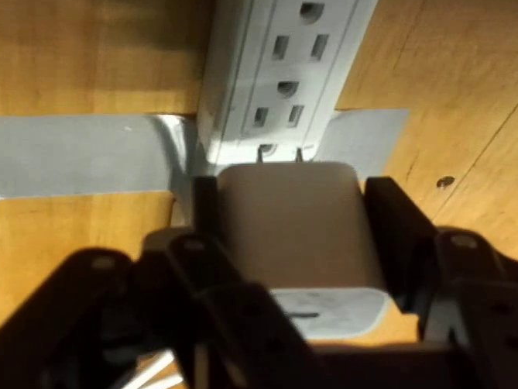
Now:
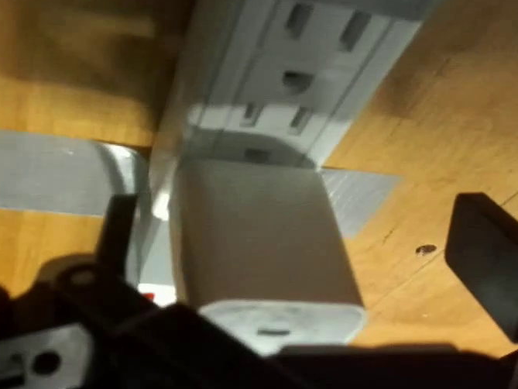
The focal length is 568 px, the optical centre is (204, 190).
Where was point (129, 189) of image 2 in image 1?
[182, 157]
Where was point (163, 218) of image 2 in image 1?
[219, 161]
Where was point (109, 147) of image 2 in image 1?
[162, 117]
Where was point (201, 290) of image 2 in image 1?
moved
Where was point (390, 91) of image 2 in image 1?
[386, 26]
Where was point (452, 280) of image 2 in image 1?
[476, 212]
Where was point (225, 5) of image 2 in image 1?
out of view
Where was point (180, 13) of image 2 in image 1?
out of view
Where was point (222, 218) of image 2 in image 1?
moved
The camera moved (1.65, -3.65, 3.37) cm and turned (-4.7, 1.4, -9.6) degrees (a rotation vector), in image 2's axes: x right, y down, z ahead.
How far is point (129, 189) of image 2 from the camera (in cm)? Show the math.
In image 1: (182, 157)
Lens distortion: small
Corrected for the turn = (182, 157) rotated by (4.7, -1.4, 9.6) degrees = (178, 106)
Shift in y = 106 - 189 = -83 px
Pixels from centre = 106 - 190 = -84 px
Depth = (focal length × move down - pixels from centre × move ahead) / shift = (568 × (-3.65) - (-84) × 3.37) / (-83) = (-2073.2 - (-283.08)) / (-83) = -1790.12 / (-83) = 21.6 cm
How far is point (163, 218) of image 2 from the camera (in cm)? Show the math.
In image 1: (219, 161)
Lens distortion: small
Corrected for the turn = (219, 161) rotated by (4.7, -1.4, 9.6) degrees = (214, 116)
Shift in y = 116 - 218 = -102 px
Pixels from centre = 116 - 190 = -74 px
Depth = (focal length × move down - pixels from centre × move ahead) / shift = (568 × (-3.65) - (-74) × 3.37) / (-102) = (-2073.2 - (-249.38)) / (-102) = -1823.82 / (-102) = 17.9 cm
